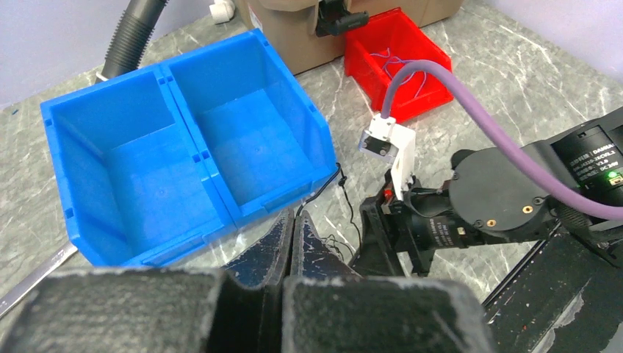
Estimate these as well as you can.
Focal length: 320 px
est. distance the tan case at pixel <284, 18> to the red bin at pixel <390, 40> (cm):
23.3
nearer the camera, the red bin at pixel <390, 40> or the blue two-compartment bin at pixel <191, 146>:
blue two-compartment bin
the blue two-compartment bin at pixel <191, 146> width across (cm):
30.3
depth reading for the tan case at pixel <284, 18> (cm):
44.9
